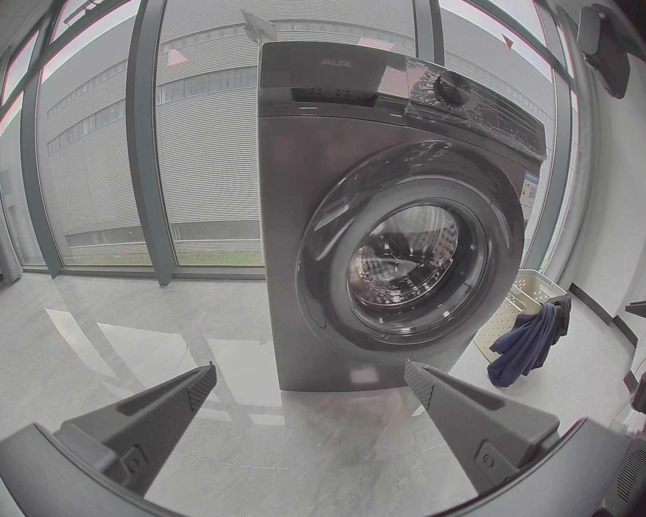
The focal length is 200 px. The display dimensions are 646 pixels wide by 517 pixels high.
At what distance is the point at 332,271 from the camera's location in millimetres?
340

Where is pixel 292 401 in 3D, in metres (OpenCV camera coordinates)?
(-0.090, 0.454, 0.544)

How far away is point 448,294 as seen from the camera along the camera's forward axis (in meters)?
0.45

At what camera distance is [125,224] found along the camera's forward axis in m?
0.93

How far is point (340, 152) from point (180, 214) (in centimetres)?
112.2

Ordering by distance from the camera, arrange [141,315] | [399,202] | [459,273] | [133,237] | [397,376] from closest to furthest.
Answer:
[399,202] → [459,273] → [397,376] → [141,315] → [133,237]

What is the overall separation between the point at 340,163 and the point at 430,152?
13.9cm

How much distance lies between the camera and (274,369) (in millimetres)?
646

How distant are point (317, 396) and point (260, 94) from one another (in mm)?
763

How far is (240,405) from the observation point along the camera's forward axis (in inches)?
19.83

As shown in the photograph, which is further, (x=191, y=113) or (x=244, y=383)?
(x=191, y=113)

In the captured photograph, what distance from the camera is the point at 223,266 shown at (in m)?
1.17

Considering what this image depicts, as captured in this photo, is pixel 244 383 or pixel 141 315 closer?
pixel 244 383

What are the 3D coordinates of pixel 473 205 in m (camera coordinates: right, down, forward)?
(0.261, -0.093, 0.298)

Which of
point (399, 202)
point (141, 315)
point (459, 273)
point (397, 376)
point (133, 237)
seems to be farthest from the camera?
point (133, 237)

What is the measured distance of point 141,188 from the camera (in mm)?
766

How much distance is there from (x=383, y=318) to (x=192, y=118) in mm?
1225

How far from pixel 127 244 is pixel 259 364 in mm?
1249

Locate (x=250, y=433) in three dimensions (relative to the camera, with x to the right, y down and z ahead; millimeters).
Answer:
(-199, 501, 428)

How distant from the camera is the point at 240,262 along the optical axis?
1.18 metres

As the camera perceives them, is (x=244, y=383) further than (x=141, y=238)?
No

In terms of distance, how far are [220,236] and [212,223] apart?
92mm

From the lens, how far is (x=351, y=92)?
9.14 inches
